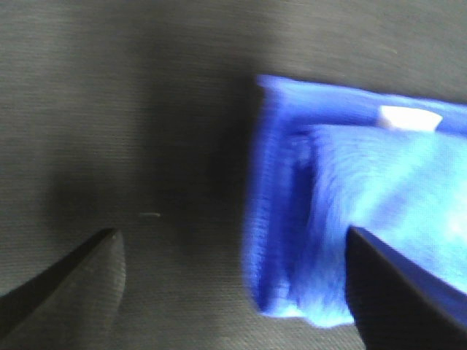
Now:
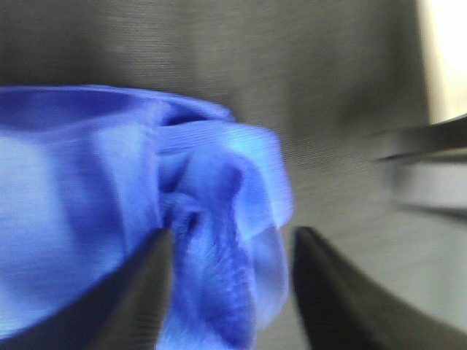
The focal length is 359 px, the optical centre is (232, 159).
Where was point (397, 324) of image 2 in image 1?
on the gripper
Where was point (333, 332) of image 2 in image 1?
on the gripper
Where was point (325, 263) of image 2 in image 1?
on the gripper
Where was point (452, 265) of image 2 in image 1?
out of view
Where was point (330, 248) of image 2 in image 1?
on the gripper
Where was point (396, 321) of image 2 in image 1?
on the gripper
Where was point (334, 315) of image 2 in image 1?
on the gripper
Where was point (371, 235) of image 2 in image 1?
out of view
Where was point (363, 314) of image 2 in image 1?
on the gripper
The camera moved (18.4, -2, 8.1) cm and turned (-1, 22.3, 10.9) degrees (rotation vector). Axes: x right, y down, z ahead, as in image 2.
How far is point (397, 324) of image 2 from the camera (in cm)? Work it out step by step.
In image 1: it moves with the camera, so can't triangulate
Depth by eye ≈ 6.7 cm
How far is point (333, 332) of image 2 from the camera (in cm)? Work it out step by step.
In image 1: it moves with the camera, so can't triangulate
Depth by eye ≈ 8.8 cm
